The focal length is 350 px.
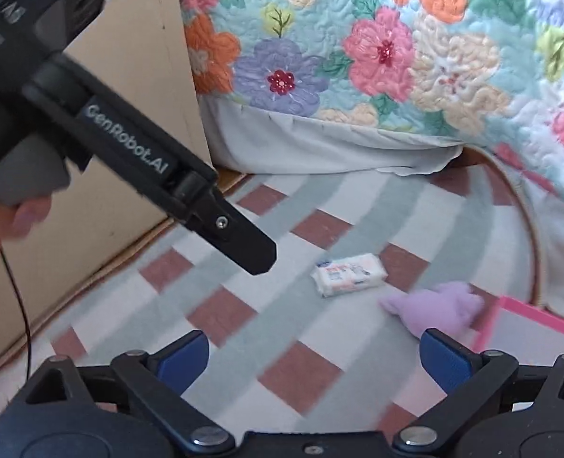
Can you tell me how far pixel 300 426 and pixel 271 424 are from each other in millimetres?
31

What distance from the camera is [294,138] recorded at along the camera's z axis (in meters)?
0.610

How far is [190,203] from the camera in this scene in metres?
0.134

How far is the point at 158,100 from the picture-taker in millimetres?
510

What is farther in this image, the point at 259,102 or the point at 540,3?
the point at 259,102

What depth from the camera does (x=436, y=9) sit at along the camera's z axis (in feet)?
1.087

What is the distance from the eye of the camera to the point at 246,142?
0.651 meters

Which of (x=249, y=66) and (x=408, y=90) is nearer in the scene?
(x=408, y=90)

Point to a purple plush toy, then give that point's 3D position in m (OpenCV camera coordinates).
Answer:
[436, 306], at (0.174, 0.086, 0.365)

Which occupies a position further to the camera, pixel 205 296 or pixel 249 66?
pixel 249 66

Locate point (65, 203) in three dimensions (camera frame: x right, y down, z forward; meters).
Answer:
(-0.319, -0.043, 0.450)

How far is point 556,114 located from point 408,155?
27.4cm

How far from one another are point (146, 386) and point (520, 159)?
45.1cm

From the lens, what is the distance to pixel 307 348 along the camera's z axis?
0.389 metres

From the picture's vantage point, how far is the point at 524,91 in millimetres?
309

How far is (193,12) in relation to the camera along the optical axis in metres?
0.534

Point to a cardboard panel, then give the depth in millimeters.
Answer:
(156, 68), 482 millimeters

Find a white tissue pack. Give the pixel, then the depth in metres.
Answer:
(349, 275), 0.437 metres

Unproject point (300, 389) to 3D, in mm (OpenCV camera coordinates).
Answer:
(18, 171, 350)

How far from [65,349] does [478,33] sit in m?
0.664

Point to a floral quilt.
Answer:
[412, 30]
